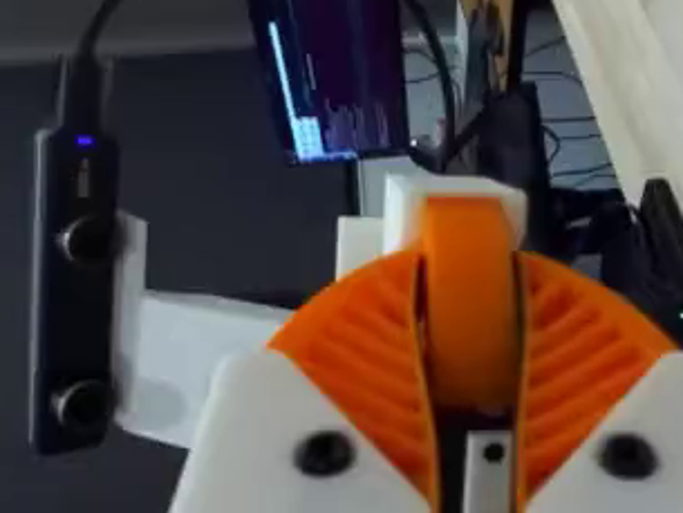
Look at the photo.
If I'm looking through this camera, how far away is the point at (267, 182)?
approximately 8.6 ft

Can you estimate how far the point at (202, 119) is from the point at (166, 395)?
approximately 8.5 ft

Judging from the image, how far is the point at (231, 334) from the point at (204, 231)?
approximately 7.2 ft

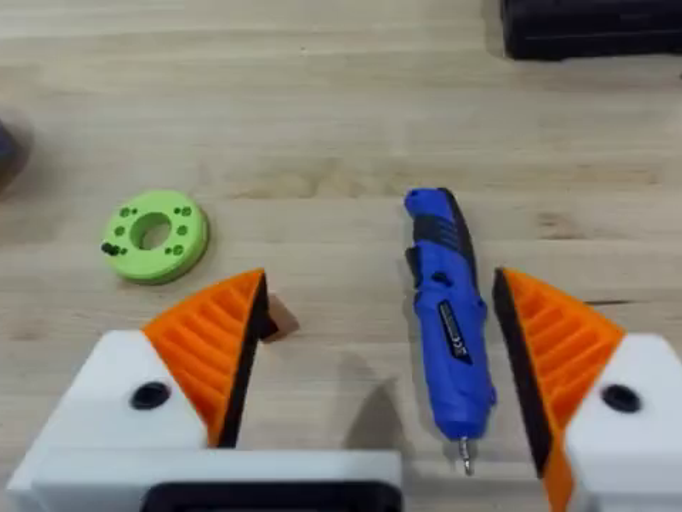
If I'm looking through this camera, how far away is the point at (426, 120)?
approximately 1.7 ft

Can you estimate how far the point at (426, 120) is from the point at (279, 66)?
approximately 0.6 ft

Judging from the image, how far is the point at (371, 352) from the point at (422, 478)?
approximately 0.3 ft

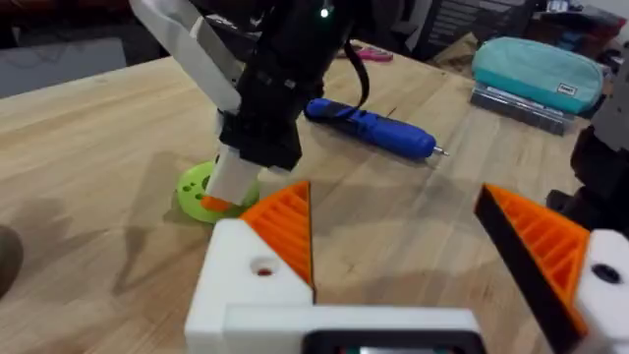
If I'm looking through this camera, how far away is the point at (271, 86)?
approximately 0.9 ft

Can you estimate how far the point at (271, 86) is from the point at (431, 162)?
approximately 1.2 ft

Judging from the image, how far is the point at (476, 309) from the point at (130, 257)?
approximately 1.1 ft

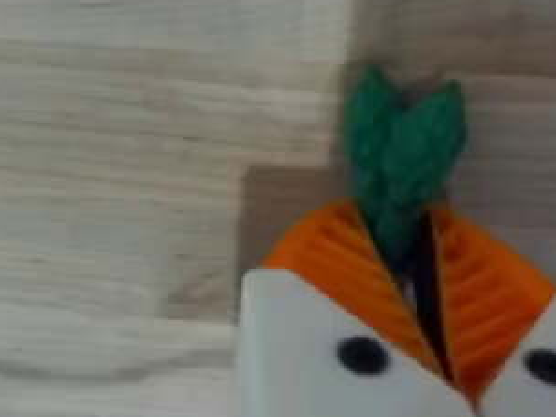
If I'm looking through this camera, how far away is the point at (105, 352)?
approximately 0.8 ft

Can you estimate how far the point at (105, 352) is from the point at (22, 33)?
approximately 0.4 ft

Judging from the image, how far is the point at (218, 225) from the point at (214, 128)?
approximately 0.1 ft

